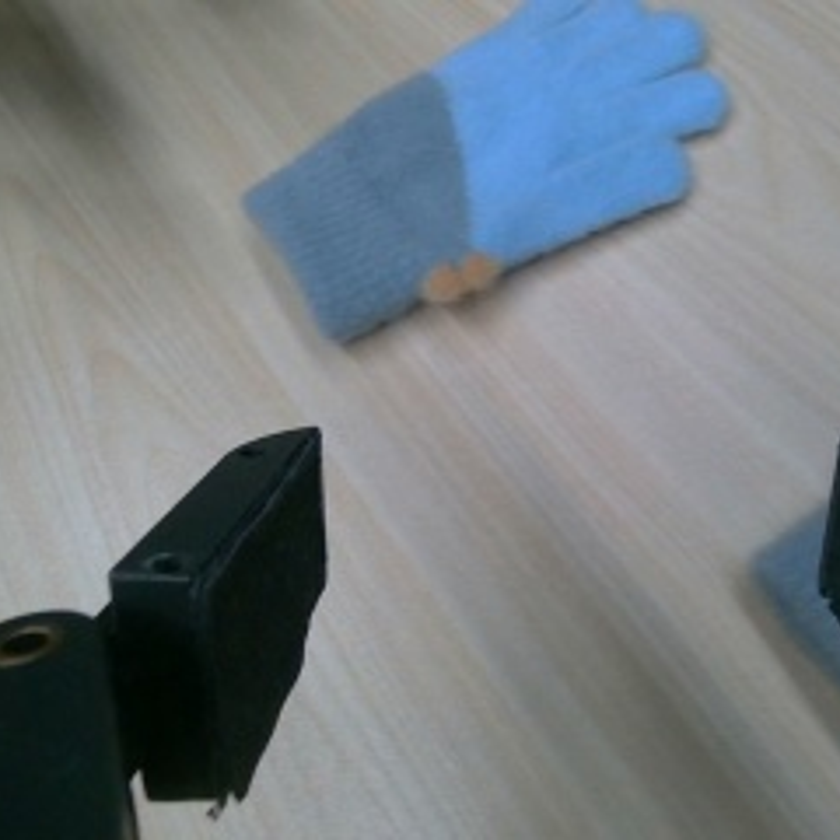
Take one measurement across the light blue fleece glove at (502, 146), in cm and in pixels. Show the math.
Physical size ≈ 12.9 cm
Endpoints: (280, 248), (700, 56)
Size in pixels = √((700 - 280)² + (248 - 56)²) = 462 px
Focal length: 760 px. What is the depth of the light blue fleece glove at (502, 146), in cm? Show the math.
Distance = focal length · physical size / size in pixels = 760 · 12.9 / 462 = 21.2 cm
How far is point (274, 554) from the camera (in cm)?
8.0
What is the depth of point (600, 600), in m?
0.165
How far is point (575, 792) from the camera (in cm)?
15.2
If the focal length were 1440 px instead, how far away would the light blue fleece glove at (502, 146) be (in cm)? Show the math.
Distance = focal length · physical size / size in pixels = 1440 · 12.9 / 462 = 40.2 cm
